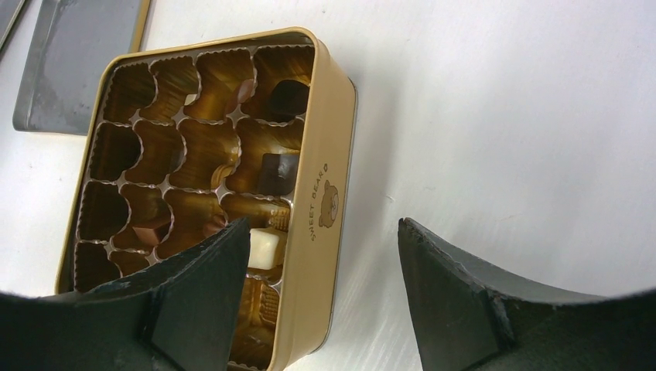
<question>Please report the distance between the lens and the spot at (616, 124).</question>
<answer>15.8 cm.</answer>
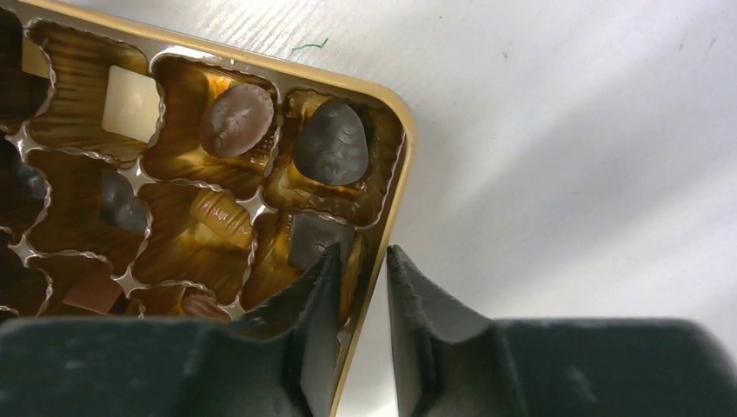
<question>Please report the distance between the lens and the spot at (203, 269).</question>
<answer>15.5 cm.</answer>
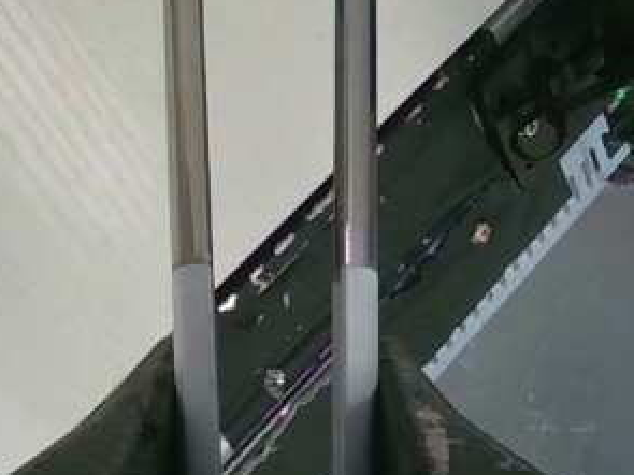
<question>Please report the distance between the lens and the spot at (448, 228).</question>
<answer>44.1 cm.</answer>
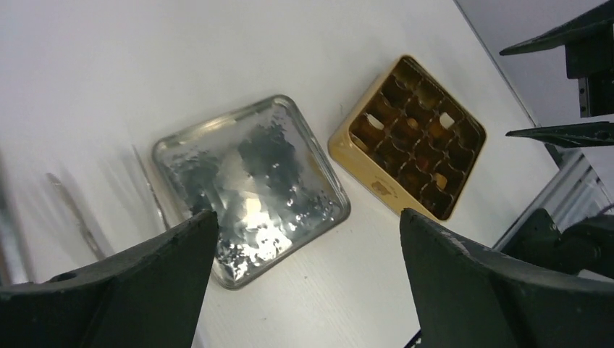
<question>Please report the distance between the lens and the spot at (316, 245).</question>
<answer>38.7 cm.</answer>
